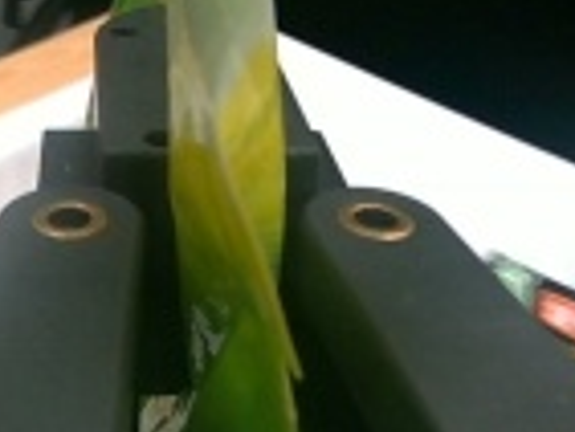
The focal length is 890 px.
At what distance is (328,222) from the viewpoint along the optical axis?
0.080 metres

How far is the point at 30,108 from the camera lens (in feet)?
1.724

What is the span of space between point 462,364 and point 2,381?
0.031 m

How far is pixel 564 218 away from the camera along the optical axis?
541 millimetres

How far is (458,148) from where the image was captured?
1.914ft

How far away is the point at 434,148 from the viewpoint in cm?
57.7

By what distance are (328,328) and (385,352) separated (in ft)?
0.035

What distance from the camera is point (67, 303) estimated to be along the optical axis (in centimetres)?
6.5

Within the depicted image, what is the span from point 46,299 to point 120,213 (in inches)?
0.54

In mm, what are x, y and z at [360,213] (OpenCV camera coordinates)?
(6, 0, 82)

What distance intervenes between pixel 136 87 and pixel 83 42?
0.574 meters

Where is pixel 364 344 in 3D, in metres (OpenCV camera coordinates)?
(0.005, 0.009, 0.069)

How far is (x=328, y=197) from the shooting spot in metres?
0.083

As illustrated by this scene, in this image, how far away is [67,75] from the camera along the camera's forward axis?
60.1cm

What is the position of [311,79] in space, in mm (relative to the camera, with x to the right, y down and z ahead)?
(15, -95, 619)

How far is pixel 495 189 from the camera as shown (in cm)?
55.4
